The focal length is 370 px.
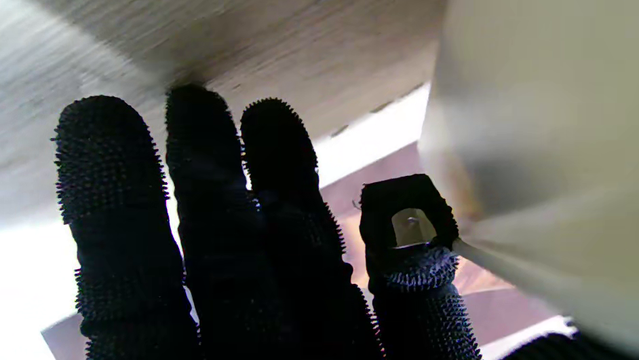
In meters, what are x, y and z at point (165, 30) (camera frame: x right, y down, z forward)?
(-0.033, -0.032, 0.083)

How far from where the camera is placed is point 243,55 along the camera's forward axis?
10.4 cm

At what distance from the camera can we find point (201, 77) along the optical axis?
10.6 cm

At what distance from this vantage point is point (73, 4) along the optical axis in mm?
68

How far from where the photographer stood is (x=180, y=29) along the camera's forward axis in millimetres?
84

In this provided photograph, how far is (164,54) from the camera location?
90mm

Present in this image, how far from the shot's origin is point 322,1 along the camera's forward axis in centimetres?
9.6

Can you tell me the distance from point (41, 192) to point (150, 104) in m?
0.057

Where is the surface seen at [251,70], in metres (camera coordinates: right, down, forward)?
(-0.020, -0.033, 0.113)

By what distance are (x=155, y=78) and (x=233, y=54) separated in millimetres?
20

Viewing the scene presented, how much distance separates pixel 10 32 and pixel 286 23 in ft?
0.185

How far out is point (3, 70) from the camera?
7.5 centimetres

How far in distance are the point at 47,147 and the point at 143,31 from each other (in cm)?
5.0

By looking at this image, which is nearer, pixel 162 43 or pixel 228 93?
pixel 162 43

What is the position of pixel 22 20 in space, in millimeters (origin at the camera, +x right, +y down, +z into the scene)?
(-50, -27, 66)

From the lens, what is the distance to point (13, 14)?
0.065 m

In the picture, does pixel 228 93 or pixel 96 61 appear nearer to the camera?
pixel 96 61

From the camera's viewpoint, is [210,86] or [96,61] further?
[210,86]

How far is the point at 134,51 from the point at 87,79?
0.013m

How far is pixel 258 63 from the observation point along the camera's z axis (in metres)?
0.111
